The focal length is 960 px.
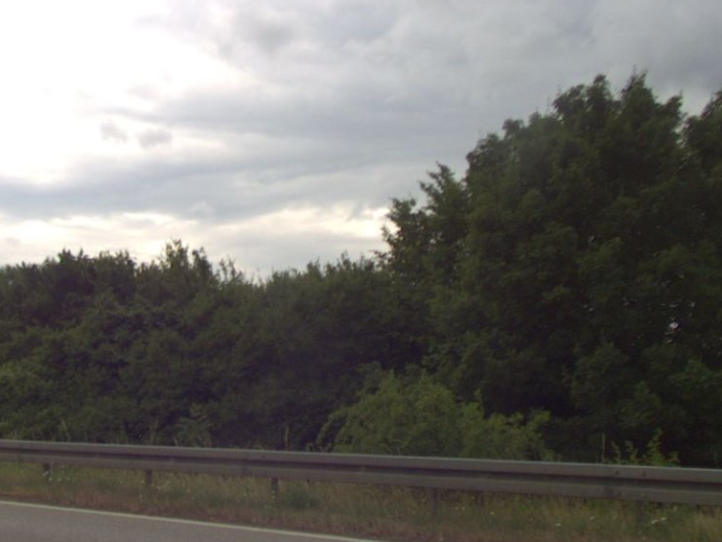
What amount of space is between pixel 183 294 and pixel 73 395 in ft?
14.8

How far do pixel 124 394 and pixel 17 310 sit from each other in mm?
7446

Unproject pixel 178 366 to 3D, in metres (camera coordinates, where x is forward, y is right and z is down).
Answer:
(23.64, -4.52, 2.30)

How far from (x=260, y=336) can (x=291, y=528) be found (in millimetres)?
13407

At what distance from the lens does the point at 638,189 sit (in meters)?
21.1

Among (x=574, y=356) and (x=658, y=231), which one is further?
(x=574, y=356)

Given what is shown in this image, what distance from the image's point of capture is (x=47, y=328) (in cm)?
3046

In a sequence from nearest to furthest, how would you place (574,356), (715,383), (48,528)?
(48,528) < (715,383) < (574,356)

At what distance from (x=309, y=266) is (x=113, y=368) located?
7.13m

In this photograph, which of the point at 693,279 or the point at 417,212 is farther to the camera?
the point at 417,212

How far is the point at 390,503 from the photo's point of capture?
10.2 meters

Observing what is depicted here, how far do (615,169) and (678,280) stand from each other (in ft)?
10.2

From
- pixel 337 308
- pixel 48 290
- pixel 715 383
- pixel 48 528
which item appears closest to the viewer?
pixel 48 528

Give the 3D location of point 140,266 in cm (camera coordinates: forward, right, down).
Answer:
(3159, -733, -23)

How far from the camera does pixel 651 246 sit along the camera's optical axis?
20060 mm

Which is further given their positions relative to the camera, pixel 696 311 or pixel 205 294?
pixel 205 294

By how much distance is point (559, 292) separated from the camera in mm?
18655

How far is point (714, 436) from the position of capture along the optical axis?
19.3 m

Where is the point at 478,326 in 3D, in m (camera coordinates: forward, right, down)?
(21.98, 2.48, 1.21)

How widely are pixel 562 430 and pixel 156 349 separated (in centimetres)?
1007

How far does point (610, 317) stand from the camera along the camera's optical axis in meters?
18.7

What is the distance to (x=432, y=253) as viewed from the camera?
25.9m

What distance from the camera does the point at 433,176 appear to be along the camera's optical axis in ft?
90.4
